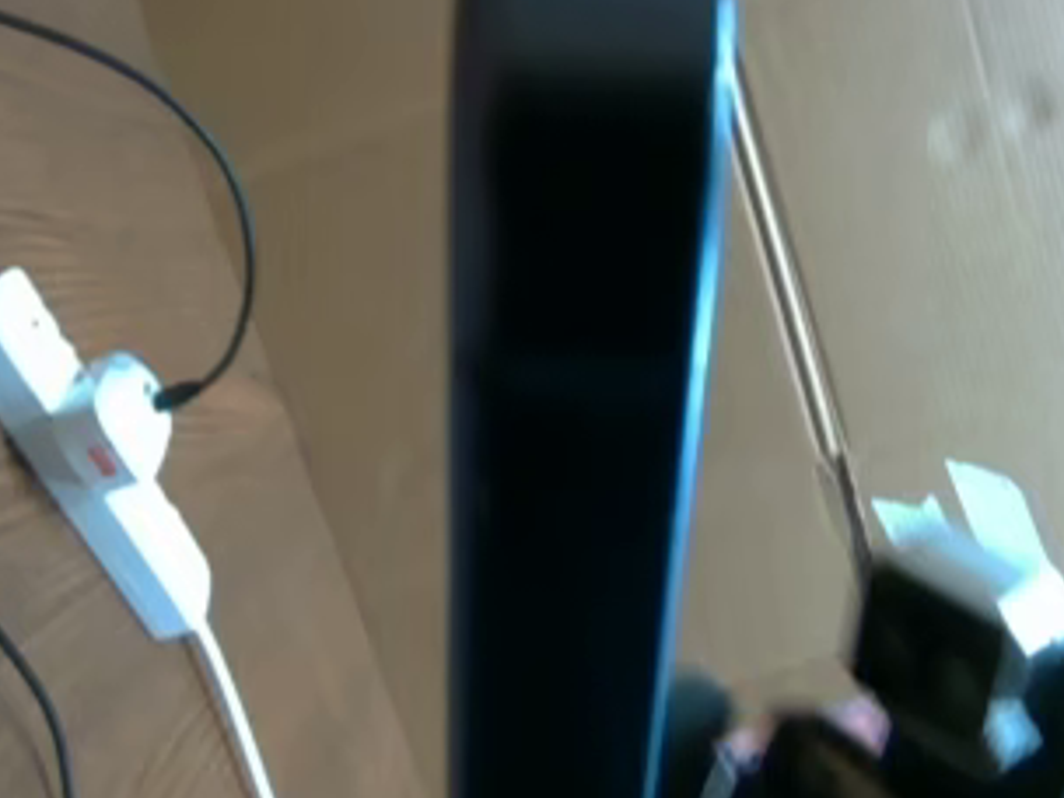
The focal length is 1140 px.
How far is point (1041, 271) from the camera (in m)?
0.920
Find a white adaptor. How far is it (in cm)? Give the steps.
Position in the image: (78, 414)
Edges: (48, 484), (156, 407)
Size in pixels = sqrt((156 - 48)^2 + (484 - 407)^2) = 133 px
Actual size ≈ 6.3 cm
Depth = focal length * actual size / size in pixels = 1140 * 6.3 / 133 = 54.0 cm
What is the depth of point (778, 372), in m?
0.956
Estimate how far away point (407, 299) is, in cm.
96.7
